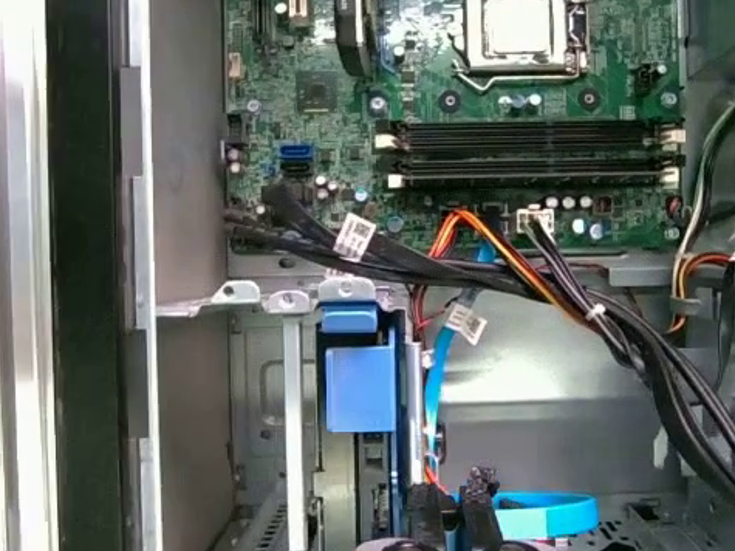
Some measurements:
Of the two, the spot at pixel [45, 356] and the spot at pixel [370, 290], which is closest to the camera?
The spot at pixel [370, 290]
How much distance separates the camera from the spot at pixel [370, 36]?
Approximately 11.0 in
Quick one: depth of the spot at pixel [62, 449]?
Approximately 7.0 in
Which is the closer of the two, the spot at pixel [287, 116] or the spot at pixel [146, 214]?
The spot at pixel [146, 214]
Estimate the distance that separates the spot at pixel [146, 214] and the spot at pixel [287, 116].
Approximately 6.5 in
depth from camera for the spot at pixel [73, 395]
Approximately 7.0 in
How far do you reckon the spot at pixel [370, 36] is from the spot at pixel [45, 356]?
Approximately 10.1 in
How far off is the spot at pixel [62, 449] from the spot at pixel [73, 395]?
Approximately 0.6 in
